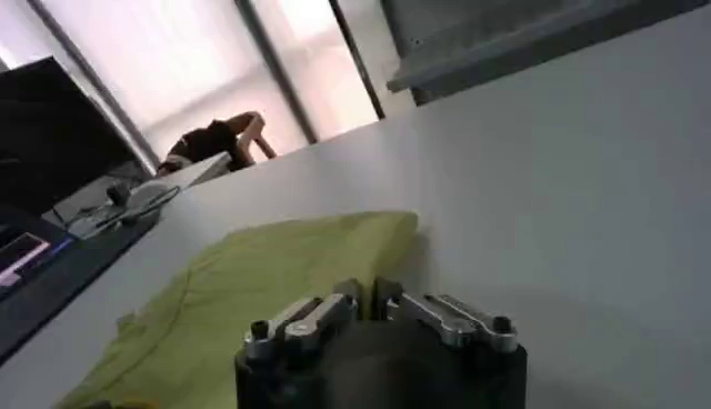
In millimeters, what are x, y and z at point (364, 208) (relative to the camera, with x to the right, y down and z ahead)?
(5, -3, 371)

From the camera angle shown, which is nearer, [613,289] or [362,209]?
[613,289]

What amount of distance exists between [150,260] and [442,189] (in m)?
0.442

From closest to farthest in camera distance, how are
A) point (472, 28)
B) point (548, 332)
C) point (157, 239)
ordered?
point (548, 332), point (157, 239), point (472, 28)

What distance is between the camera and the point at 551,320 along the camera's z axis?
18.1cm

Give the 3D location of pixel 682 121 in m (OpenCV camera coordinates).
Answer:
(0.233, -0.065, 0.263)

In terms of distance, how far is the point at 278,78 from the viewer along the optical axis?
6.115 feet

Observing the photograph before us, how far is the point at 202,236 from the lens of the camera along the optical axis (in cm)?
52.2

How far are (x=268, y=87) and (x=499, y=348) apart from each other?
2.013 meters

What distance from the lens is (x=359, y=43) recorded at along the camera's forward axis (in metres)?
1.573

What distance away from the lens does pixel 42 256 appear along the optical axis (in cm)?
73.5

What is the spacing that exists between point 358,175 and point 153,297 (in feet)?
0.899

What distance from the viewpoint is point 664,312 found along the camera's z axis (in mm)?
160

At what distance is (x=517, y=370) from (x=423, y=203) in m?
0.211

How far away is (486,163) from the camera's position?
336 mm

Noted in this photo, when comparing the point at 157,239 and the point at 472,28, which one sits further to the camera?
the point at 472,28

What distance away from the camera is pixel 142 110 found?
2.293m

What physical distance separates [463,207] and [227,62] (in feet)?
6.460

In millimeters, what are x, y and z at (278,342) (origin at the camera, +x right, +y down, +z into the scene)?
(-29, 47, 131)

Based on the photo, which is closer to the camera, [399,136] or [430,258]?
[430,258]

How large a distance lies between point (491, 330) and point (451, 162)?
257 mm

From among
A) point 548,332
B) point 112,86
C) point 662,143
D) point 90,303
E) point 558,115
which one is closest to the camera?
point 548,332

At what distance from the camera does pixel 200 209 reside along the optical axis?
64.0 centimetres
